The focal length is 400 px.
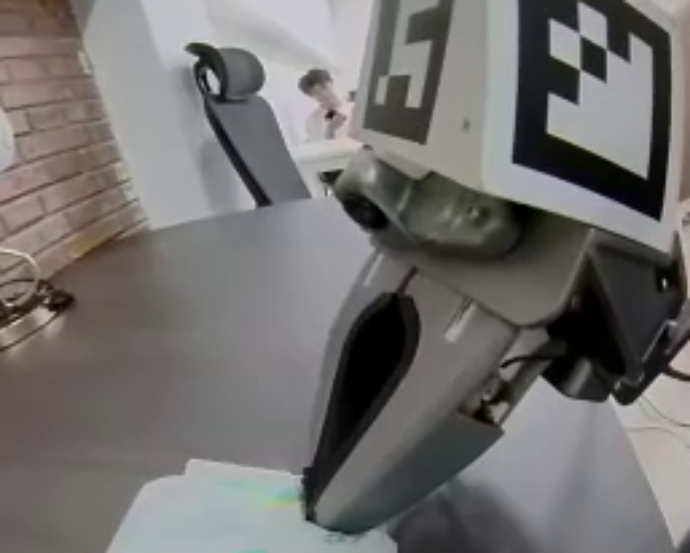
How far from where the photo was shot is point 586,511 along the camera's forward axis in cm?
16.7

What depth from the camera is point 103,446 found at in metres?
0.230

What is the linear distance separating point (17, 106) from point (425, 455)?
1.016m

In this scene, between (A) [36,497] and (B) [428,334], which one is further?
(A) [36,497]

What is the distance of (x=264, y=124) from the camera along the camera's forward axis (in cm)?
122.0

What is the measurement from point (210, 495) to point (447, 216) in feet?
0.412

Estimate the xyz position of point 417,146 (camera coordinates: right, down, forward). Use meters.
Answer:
(0.018, -0.032, 0.106)

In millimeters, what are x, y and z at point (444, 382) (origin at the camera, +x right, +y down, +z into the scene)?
(28, 28, 112)

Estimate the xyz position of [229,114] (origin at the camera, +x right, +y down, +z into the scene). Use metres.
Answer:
(-0.267, -0.415, 1.013)

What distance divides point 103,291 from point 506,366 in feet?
2.003

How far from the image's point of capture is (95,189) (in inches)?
36.67

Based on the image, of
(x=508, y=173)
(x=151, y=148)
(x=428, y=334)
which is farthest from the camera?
(x=151, y=148)

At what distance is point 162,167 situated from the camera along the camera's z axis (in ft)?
3.533

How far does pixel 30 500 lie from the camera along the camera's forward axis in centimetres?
18.3

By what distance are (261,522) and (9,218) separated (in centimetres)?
83.8

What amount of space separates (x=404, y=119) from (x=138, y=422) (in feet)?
0.851

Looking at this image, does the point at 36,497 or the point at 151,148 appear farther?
the point at 151,148

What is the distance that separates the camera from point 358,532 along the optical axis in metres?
0.127

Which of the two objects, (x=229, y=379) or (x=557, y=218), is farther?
(x=229, y=379)

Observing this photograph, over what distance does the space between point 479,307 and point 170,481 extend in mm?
130

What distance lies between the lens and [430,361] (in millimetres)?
120

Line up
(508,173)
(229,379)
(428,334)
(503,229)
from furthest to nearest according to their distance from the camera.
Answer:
(229,379) > (428,334) > (503,229) > (508,173)

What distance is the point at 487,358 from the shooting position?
10.5 centimetres
